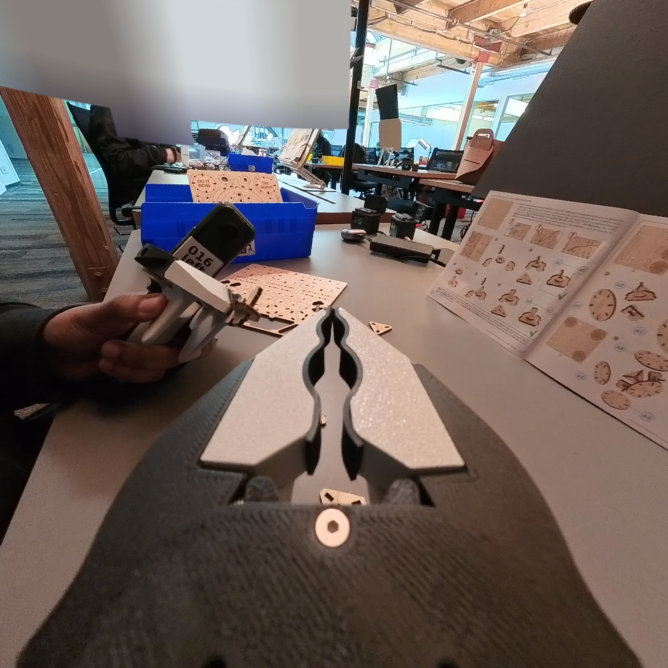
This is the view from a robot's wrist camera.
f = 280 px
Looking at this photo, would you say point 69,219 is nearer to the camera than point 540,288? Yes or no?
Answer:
No
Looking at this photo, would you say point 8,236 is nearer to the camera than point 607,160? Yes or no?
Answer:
No
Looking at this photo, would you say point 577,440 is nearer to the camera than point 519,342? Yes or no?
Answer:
Yes
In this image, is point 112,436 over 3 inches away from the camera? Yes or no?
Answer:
Yes
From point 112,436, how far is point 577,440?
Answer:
14.4 inches
